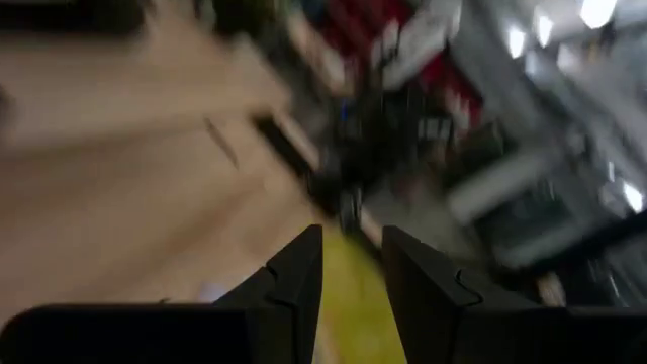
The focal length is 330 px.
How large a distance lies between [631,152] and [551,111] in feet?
2.679

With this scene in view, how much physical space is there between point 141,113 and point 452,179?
4.012m

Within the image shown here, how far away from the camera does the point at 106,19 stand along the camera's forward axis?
0.215 m

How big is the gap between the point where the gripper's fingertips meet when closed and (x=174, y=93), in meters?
0.209

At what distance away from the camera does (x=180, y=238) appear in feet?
1.190

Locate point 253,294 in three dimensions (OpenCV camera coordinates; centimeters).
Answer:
(-1.4, 2.0, 6.1)

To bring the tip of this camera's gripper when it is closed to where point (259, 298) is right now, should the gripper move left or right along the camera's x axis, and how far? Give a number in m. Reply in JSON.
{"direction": "left", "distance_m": 0.022}

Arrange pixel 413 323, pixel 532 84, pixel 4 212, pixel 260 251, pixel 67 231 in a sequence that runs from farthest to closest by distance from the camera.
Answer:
pixel 532 84 > pixel 260 251 > pixel 67 231 > pixel 4 212 > pixel 413 323

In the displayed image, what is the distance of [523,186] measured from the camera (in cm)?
368.3

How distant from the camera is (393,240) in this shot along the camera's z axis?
3.58 inches

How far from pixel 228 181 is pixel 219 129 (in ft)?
0.373

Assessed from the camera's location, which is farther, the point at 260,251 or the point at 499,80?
the point at 499,80

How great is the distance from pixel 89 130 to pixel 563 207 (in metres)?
4.429

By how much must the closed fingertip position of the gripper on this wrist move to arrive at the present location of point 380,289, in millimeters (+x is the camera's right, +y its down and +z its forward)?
(101, 193, 558)

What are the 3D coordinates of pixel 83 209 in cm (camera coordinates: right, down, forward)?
(-22.2, 2.2, 29.7)

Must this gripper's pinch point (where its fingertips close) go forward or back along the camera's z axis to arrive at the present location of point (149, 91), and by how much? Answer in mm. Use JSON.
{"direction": "forward", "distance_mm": 118}

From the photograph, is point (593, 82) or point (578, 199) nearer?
point (593, 82)

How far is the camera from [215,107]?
0.288 m

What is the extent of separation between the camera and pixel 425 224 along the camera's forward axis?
3.722 meters

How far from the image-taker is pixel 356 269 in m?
0.638

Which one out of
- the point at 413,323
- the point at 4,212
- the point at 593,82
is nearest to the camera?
the point at 413,323

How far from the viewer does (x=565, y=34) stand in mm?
2951

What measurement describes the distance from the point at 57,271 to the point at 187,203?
16.0 centimetres

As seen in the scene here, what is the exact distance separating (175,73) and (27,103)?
0.126 meters

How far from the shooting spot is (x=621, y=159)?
3.253 metres

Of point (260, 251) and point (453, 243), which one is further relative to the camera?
point (453, 243)

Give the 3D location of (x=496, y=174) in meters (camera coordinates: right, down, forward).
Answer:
(1.952, -0.130, 3.724)
